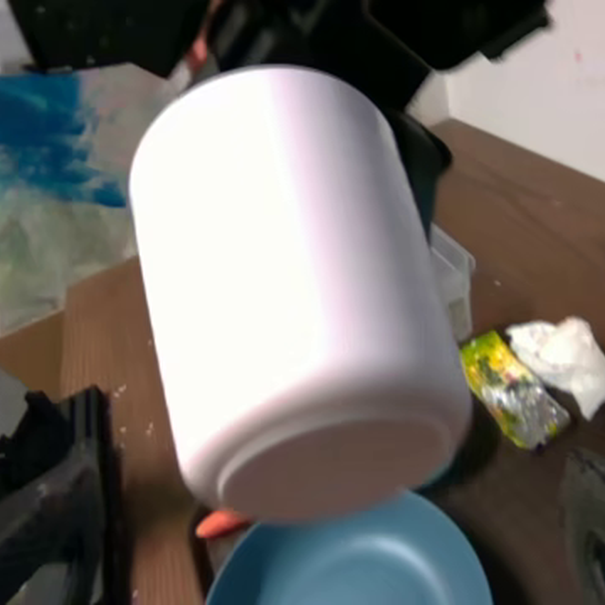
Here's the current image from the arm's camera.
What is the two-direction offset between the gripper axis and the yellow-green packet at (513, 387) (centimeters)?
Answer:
The in-plane displacement from the gripper axis to the yellow-green packet at (513, 387) amounts to 16.3 centimeters right and 21.5 centimeters down.
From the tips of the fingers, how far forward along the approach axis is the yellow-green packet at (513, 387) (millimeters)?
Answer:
The yellow-green packet at (513, 387): 359 millimeters.
